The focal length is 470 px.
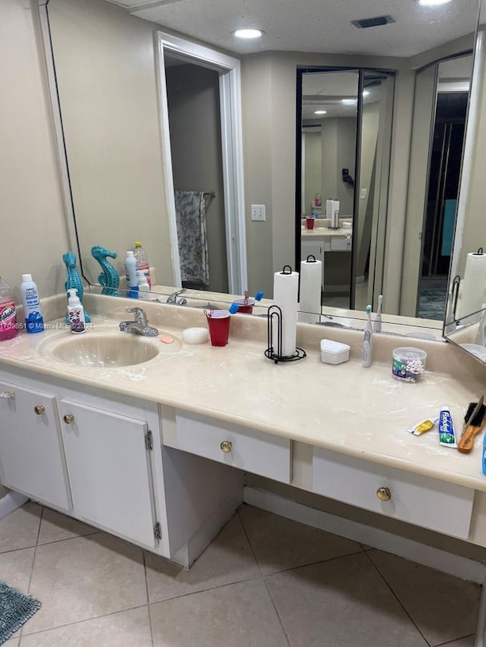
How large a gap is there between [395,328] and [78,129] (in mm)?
1531

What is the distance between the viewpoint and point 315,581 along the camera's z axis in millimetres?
1717

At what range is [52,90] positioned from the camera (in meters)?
1.94

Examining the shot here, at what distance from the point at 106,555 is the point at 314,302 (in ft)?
4.16

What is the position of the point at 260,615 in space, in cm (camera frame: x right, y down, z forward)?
(6, 99, 159)

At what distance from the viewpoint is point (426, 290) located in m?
1.49

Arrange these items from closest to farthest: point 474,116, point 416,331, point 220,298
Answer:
point 474,116 < point 416,331 < point 220,298

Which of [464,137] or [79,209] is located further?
[79,209]

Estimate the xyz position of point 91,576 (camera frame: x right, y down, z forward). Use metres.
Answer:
(-0.56, 0.94, 1.75)

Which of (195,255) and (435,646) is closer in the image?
(435,646)

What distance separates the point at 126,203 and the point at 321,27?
1.04 meters

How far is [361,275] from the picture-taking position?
1589mm

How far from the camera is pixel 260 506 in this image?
207 cm

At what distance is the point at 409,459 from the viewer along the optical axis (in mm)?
1044

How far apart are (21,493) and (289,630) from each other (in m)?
1.21

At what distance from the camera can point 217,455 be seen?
1.36m

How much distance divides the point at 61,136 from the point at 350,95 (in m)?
1.23

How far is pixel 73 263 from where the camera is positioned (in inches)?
80.2

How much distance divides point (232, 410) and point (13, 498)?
1379mm

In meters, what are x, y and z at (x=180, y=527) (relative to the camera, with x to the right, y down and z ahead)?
(-0.22, 0.71, 1.64)

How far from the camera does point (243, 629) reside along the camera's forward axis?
1.54 metres

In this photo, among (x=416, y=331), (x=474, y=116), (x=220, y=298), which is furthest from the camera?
(x=220, y=298)

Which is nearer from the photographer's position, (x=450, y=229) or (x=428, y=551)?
(x=450, y=229)
